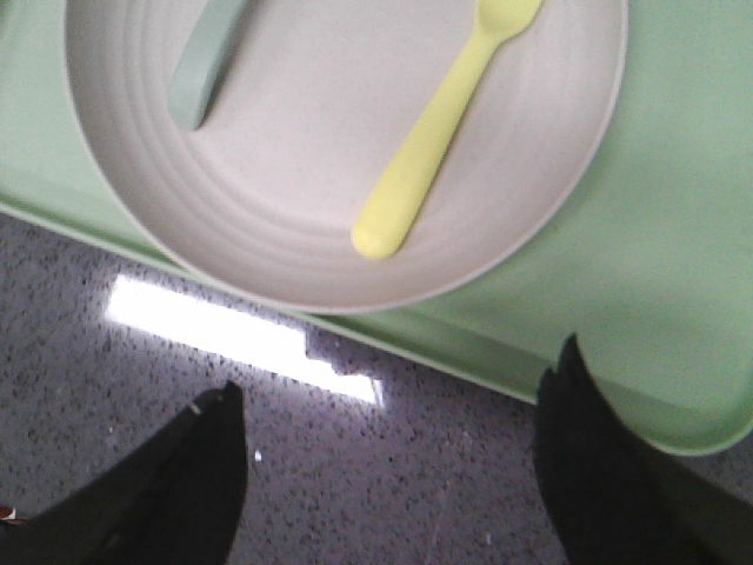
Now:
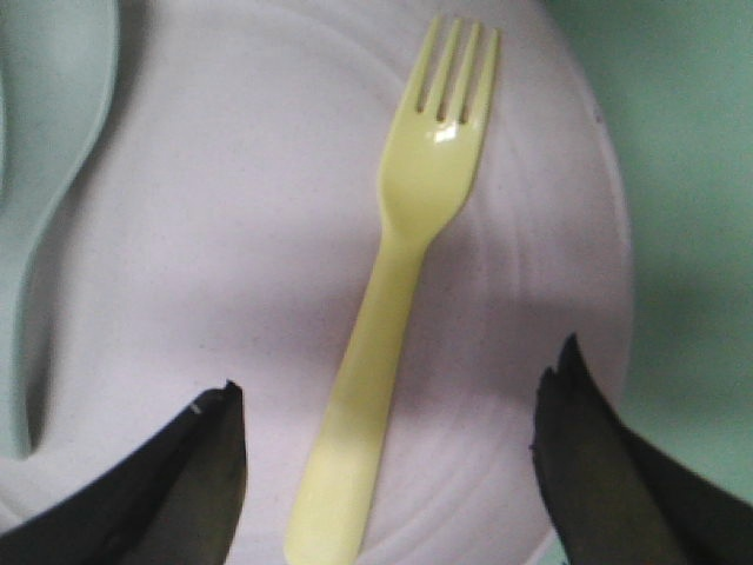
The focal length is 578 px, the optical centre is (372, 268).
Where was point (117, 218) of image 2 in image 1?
out of view
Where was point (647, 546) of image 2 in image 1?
on the gripper
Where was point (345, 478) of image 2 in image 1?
[403, 194]
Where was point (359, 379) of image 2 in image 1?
[430, 128]
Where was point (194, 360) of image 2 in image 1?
[323, 93]
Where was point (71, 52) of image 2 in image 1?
out of view
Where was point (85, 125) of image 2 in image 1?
out of view
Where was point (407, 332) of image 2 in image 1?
[469, 108]
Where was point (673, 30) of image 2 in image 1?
out of view
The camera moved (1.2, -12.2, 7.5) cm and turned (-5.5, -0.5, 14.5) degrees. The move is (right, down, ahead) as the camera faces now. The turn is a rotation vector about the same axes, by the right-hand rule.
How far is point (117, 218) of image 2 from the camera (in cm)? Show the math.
Match in image 1: out of view, so can't triangulate
Estimated depth ≈ 16.9 cm
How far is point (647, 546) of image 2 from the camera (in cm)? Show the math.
Match in image 1: it moves with the camera, so can't triangulate
Estimated depth ≈ 7.1 cm
